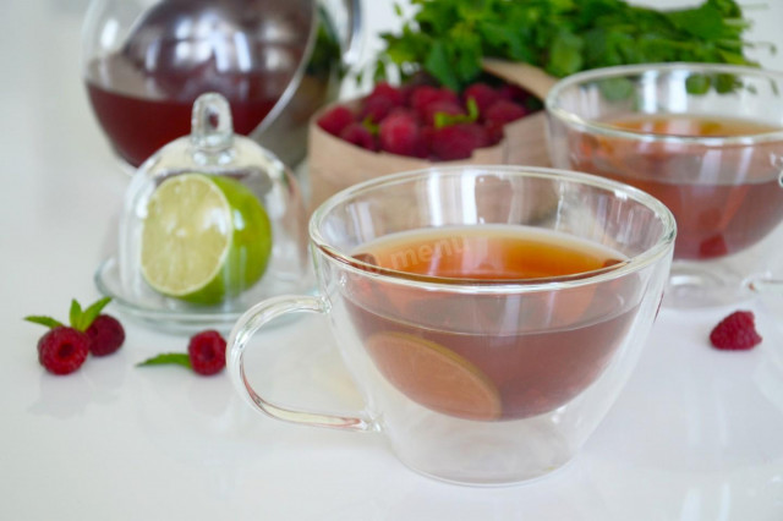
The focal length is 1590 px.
Query: Using depth, how far is the lime half near column 203, row 239 from the glass plate near column 175, row 308?
Result: 31 millimeters
Query: Where along the depth axis is the raspberry pile near column 427, row 120, counting from the camera?
Result: 743 millimeters
Query: What is the depth value of the paper bag of raspberries?
Result: 717 millimeters
Query: Compute the depth of the glass plate in camera coordinates.
Result: 639 millimeters
Query: Camera distance of the clear glass mug near column 477, row 332?
Result: 500 millimeters
